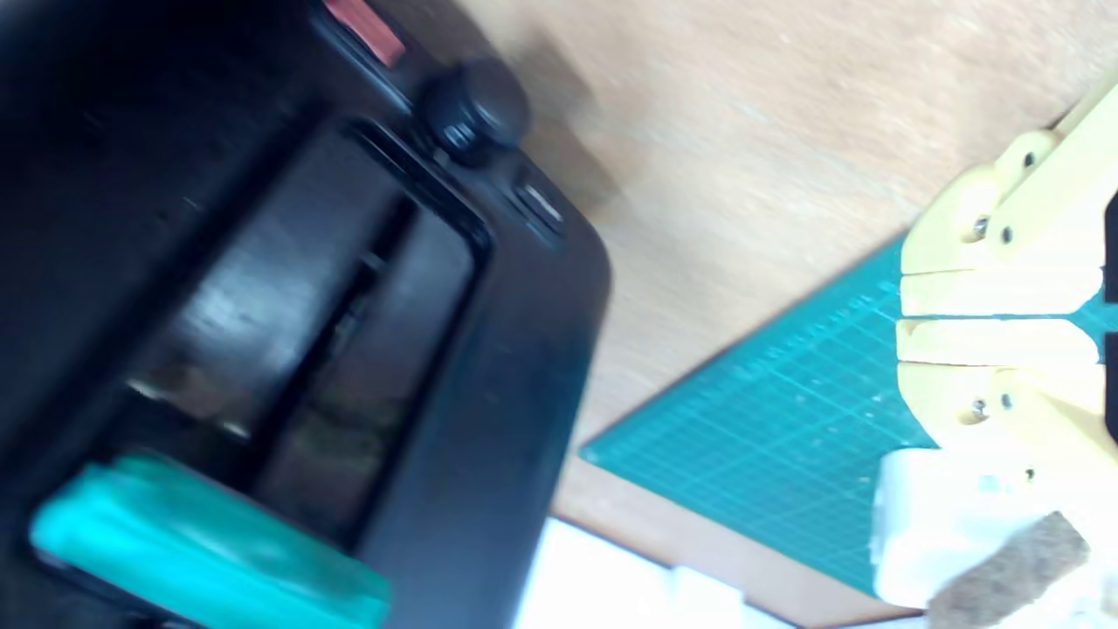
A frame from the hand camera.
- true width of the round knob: 0.036 m
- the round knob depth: 0.220 m
